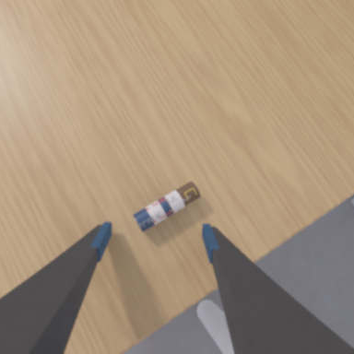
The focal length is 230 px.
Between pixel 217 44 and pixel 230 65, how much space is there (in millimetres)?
26

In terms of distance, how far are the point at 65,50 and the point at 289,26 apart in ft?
0.733

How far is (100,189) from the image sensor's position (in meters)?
0.173

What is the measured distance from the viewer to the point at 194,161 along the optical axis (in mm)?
188

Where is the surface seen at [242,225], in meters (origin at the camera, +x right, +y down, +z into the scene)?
(0.050, 0.037, 0.179)

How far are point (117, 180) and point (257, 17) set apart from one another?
0.724ft

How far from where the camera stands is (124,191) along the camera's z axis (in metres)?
0.175

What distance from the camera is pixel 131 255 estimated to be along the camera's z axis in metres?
0.163

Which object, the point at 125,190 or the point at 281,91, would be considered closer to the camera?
the point at 125,190

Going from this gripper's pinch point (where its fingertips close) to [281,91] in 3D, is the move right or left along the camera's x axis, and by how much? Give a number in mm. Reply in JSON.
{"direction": "right", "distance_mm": 112}

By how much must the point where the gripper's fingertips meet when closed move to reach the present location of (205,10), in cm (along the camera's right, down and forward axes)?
(4.3, -20.5, 7.1)

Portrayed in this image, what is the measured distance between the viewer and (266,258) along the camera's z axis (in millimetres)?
1116

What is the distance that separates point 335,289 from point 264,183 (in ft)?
4.151

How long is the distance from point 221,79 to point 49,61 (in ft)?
0.505

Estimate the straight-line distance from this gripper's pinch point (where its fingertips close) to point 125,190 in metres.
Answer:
0.039

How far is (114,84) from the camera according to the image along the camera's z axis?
198mm

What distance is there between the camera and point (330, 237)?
3.891 ft

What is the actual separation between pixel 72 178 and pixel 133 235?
2.51 inches

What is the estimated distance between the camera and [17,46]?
0.196 m

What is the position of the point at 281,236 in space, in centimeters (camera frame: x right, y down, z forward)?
(8.1, 4.6, 18.1)

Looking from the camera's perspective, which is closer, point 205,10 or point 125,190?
point 125,190

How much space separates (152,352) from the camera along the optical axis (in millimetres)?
951

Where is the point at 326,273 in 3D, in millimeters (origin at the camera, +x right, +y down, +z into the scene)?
(715, 465, 1134)
